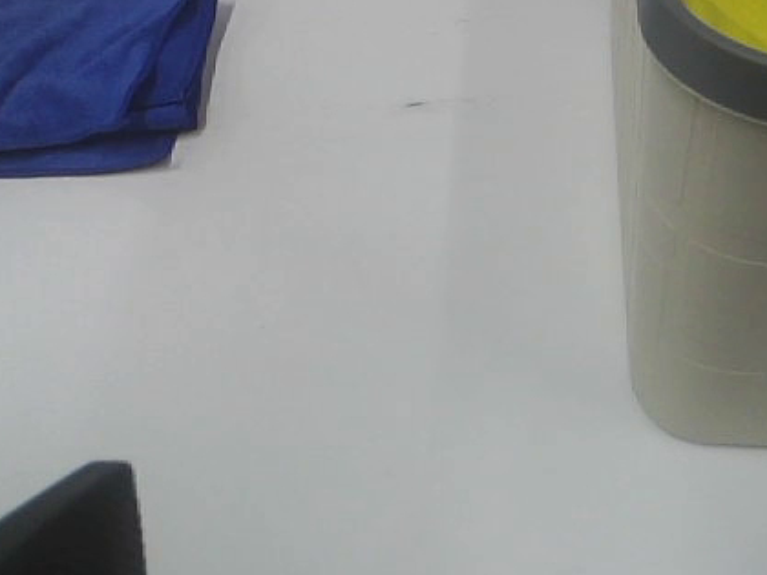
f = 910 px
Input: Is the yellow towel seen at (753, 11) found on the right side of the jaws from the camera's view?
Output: yes
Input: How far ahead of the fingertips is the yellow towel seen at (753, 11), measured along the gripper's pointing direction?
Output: 14.7 in
